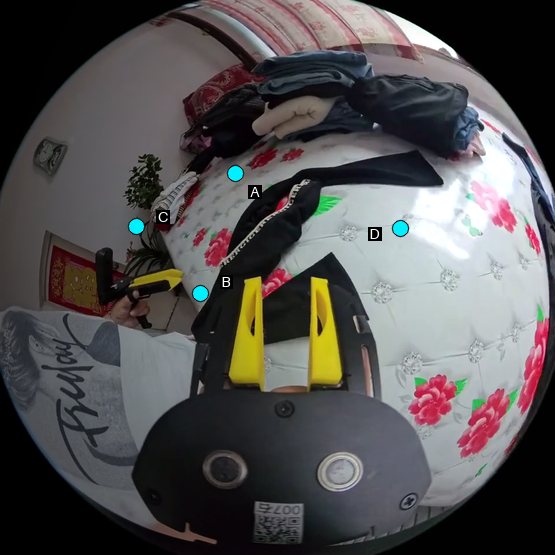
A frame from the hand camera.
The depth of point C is 128.7cm.
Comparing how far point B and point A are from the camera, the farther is point A.
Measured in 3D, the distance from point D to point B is 56.8cm.
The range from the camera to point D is 25.5cm.
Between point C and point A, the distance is 143.5cm.
